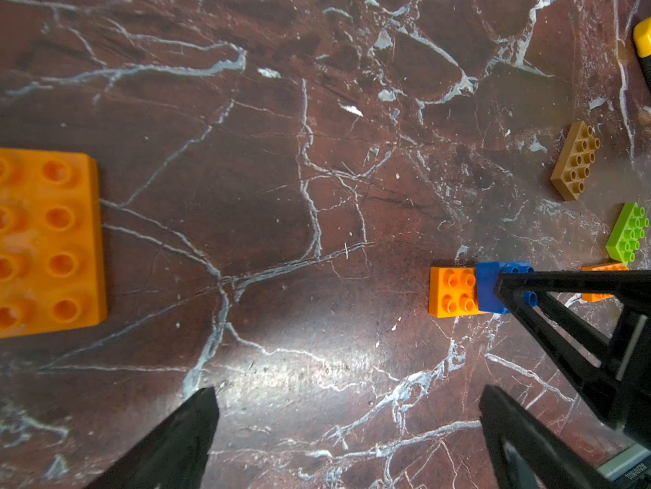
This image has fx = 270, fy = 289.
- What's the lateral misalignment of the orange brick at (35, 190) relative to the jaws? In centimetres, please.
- That's 11.6 cm to the left.
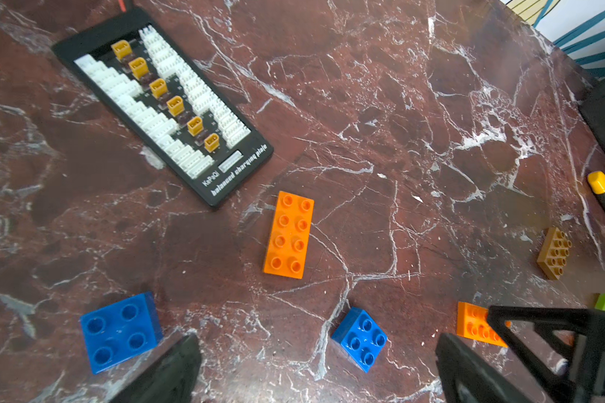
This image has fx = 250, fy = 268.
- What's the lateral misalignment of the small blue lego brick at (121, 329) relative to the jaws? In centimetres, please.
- That's 11.4 cm to the left.
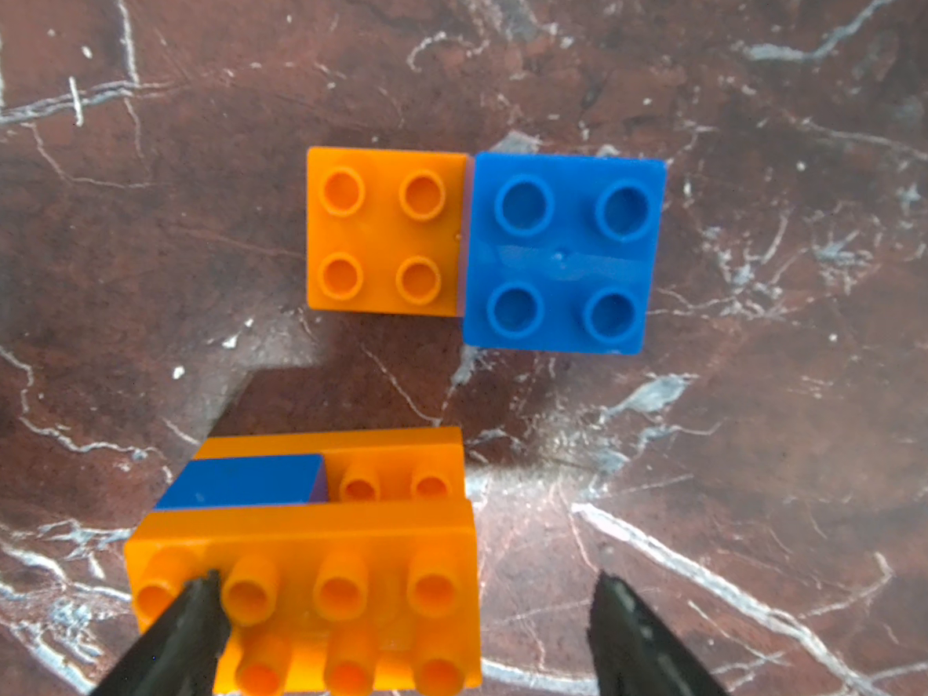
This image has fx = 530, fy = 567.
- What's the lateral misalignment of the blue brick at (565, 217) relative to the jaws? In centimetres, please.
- That's 2.6 cm to the right.
